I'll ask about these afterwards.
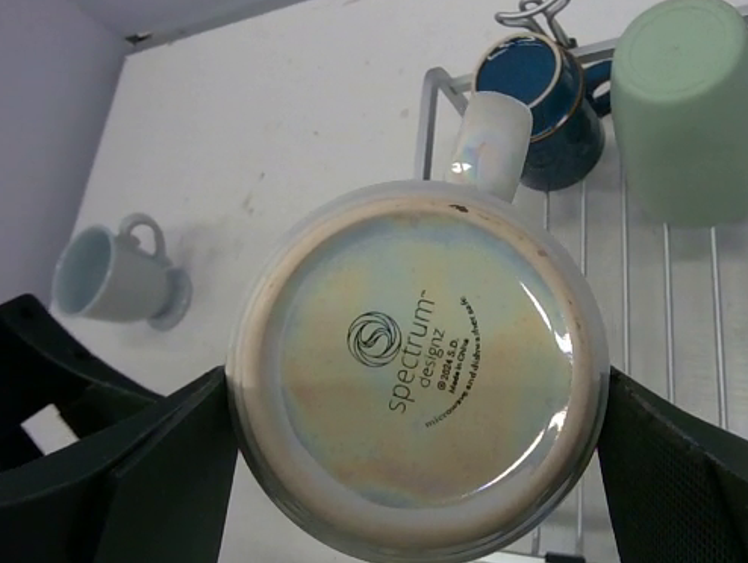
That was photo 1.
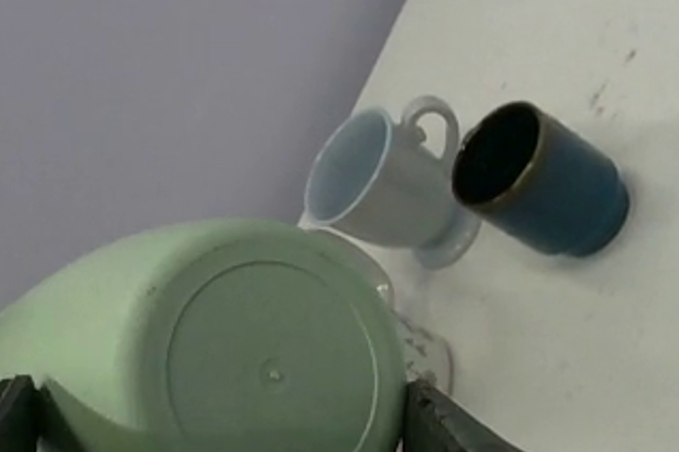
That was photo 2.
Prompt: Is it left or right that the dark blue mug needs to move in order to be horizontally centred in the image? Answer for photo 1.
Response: Left.

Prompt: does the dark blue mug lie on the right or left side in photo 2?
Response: Right.

